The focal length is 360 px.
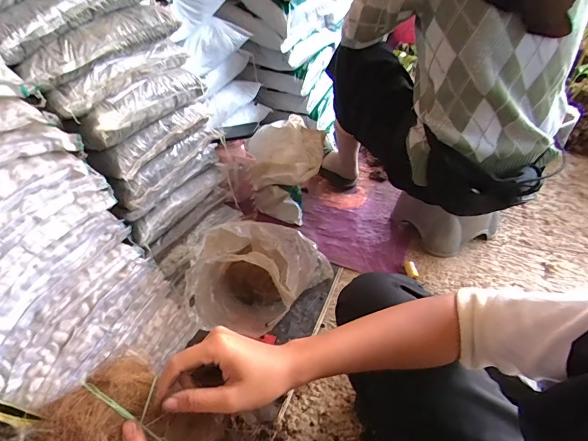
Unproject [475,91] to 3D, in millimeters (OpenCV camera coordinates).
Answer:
(339, -240, 676)

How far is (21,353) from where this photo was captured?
21.43 inches

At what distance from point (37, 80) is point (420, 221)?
86.6 cm

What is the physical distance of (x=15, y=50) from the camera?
0.497 m

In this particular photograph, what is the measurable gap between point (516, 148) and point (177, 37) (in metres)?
0.842

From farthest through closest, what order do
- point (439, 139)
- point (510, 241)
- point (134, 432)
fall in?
point (510, 241) → point (439, 139) → point (134, 432)

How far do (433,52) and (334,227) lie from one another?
535 millimetres

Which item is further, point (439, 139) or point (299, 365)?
point (439, 139)

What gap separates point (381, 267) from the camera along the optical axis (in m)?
0.970

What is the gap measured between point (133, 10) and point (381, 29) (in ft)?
1.639

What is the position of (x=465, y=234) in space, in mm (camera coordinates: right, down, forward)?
(456, 38, 964)

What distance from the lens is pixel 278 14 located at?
103.1 centimetres

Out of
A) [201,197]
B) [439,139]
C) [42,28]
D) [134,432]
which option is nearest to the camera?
[134,432]

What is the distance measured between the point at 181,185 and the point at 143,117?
0.196 m

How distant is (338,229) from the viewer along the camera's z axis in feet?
3.519

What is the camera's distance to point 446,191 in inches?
31.10

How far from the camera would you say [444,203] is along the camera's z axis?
0.816 meters

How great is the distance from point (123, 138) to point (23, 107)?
0.529ft

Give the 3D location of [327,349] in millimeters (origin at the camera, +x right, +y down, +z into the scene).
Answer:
(32, 123, 346)

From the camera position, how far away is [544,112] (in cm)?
73.2

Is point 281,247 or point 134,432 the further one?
point 281,247

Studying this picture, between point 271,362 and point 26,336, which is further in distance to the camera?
point 26,336

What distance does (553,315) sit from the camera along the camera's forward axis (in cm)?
29.8
